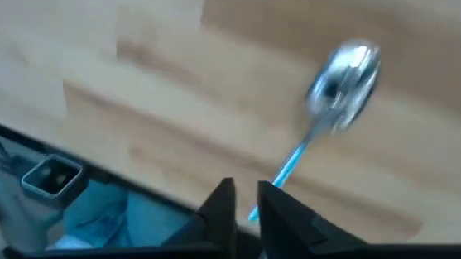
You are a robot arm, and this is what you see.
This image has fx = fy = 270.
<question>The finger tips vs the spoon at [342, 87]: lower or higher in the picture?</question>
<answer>In the picture, the finger tips appear lower than the spoon at [342, 87].</answer>
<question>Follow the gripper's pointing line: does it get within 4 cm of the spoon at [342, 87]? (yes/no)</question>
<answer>No.</answer>
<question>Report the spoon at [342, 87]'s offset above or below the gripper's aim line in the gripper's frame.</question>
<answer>It's 1.2 in up.</answer>
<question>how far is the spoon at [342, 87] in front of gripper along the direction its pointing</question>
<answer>Close to 2.9 in.</answer>
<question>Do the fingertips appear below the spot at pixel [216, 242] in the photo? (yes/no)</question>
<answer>No.</answer>
